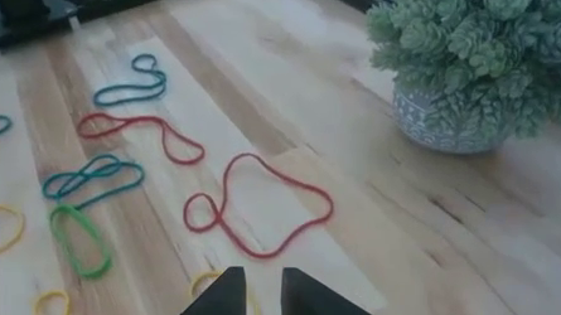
**What's the offset between my fingertips and the spiky green plant ball, per axis of my own frame in inches? Positive means right and down and forward.**
(5.7, -2.5, 5.8)

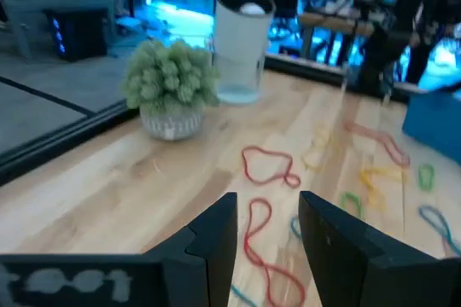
**What's the offset between my fingertips and the spiky green plant ball, per axis of my own frame in inches? Count right and down and forward as positive.**
(-4.4, -0.8, 10.8)

